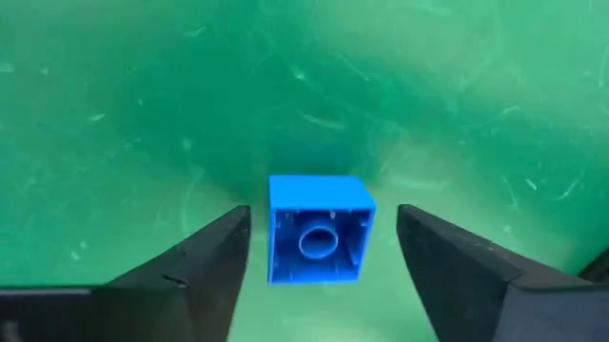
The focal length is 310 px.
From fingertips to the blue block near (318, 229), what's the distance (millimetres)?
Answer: 11 millimetres in a straight line.
